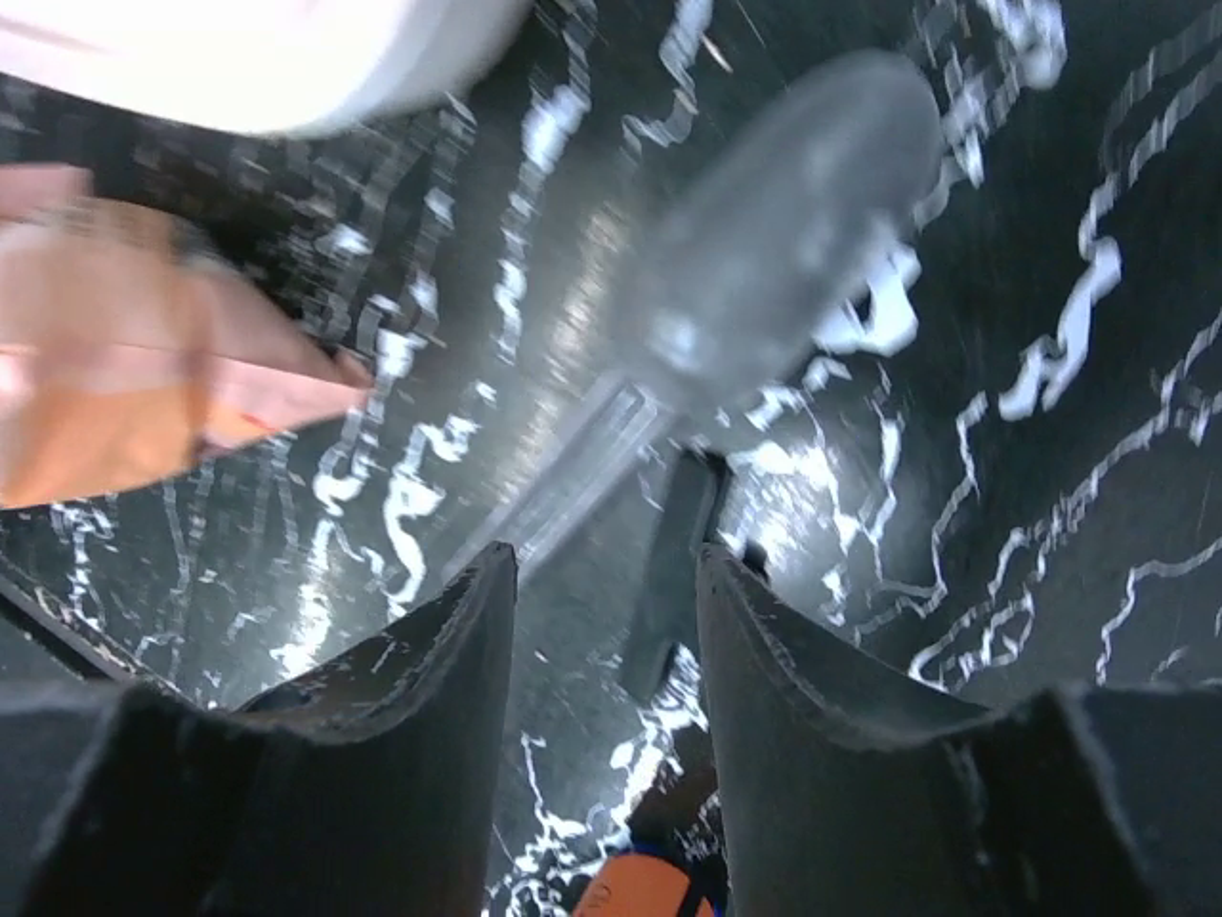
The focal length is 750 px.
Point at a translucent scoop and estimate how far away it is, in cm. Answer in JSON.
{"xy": [774, 237], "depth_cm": 21.9}
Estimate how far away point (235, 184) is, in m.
0.32
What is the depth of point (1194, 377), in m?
0.20
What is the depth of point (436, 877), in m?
0.08
